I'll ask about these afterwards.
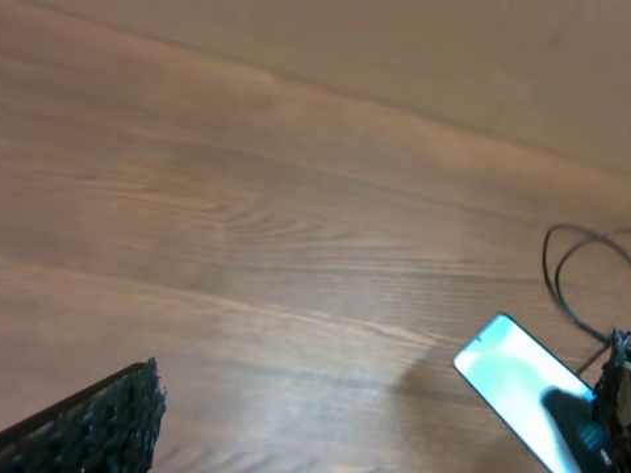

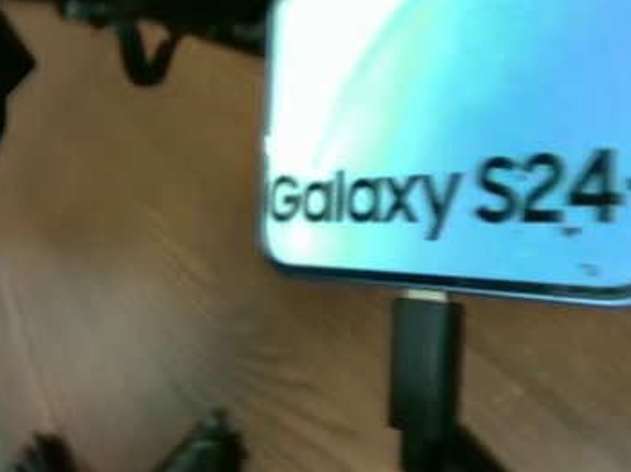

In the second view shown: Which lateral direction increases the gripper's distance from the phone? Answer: Left
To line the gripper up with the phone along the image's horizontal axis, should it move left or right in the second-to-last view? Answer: Right
